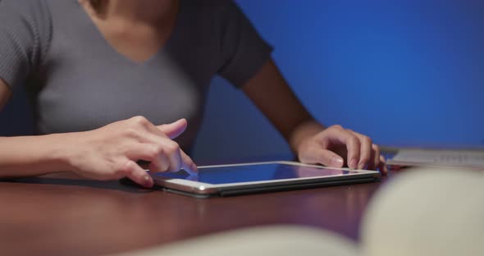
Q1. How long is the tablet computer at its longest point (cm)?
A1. 27.0 cm.

